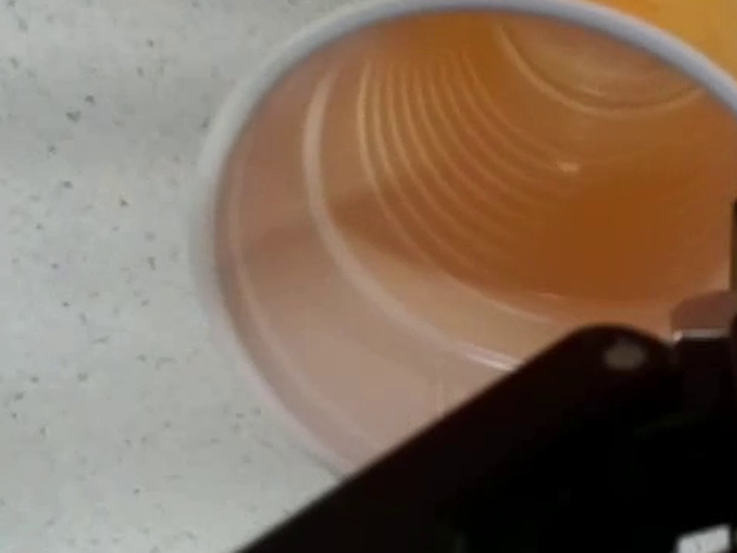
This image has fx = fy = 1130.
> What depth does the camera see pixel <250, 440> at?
35.4 centimeters
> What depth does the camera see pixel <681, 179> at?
21.2 centimeters
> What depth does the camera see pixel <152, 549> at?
38.6 centimeters
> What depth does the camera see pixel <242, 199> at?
18.2 centimeters
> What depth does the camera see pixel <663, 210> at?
21.1 centimeters
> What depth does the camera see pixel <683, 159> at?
21.4 centimeters
